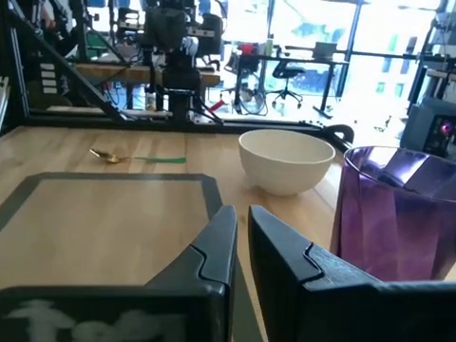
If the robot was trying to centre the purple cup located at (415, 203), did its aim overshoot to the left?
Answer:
Yes
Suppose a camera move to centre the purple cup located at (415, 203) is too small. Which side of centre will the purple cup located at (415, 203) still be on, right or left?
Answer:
Right
